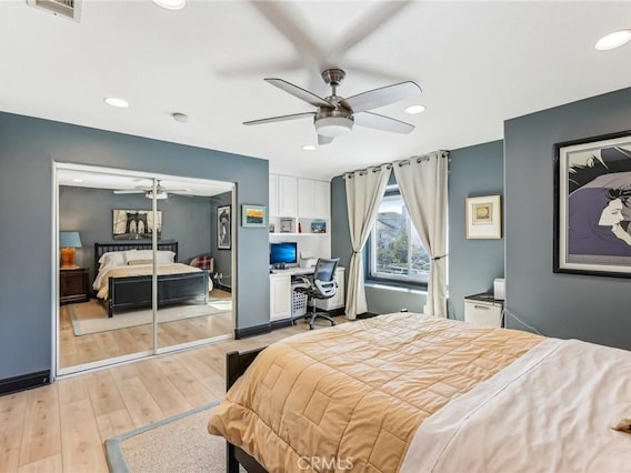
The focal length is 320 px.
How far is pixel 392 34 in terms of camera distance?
1.73 m

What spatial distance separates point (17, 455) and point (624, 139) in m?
4.66

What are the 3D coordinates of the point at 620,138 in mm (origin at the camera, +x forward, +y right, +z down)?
(2337, 2290, -737)

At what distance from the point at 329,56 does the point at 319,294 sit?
3.38 meters

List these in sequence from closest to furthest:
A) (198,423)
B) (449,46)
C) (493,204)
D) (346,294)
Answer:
(449,46) → (198,423) → (493,204) → (346,294)

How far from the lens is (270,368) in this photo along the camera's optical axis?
1.73 m

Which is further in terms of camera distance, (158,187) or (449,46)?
(158,187)

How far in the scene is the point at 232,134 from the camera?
3516 mm

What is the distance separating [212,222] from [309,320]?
215cm

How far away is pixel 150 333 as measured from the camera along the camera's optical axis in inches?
156

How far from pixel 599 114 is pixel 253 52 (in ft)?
8.62

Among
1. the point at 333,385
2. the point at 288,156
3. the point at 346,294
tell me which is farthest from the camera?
the point at 346,294

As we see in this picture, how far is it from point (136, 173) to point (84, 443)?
99.7 inches

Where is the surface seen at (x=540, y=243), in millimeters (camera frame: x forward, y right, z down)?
(2771, 1983, 65)

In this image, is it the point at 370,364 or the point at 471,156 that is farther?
the point at 471,156

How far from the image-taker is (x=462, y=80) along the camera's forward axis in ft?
7.30

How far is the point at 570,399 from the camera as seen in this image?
4.09 ft

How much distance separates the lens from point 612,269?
238 centimetres

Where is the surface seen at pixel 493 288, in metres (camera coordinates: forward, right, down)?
(3.58, 2.02, 0.59)

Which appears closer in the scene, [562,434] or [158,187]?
[562,434]

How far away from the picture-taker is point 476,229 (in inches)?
150

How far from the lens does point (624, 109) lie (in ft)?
7.62

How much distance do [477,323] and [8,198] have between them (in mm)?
4592
